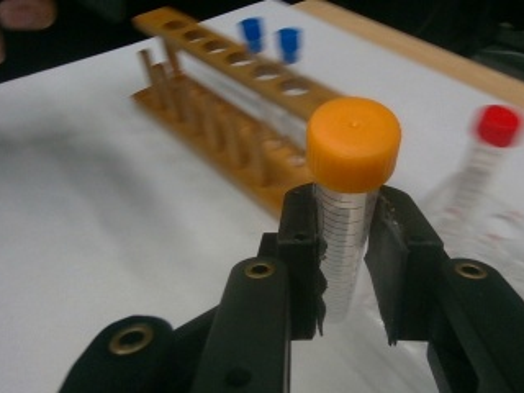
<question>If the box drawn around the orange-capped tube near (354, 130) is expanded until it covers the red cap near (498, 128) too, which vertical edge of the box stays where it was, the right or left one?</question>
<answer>left</answer>
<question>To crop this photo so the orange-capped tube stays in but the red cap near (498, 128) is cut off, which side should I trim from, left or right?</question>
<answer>right</answer>
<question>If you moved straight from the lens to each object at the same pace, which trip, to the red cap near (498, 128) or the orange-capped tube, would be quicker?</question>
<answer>the orange-capped tube</answer>
